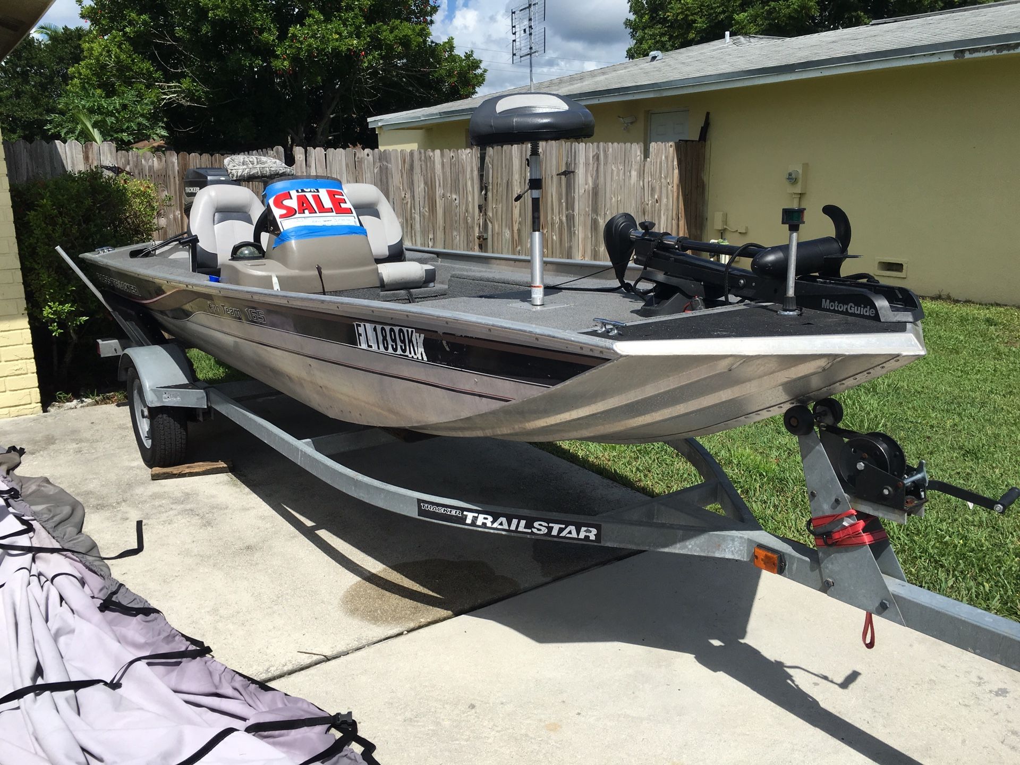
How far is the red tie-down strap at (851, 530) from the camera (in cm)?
231.1
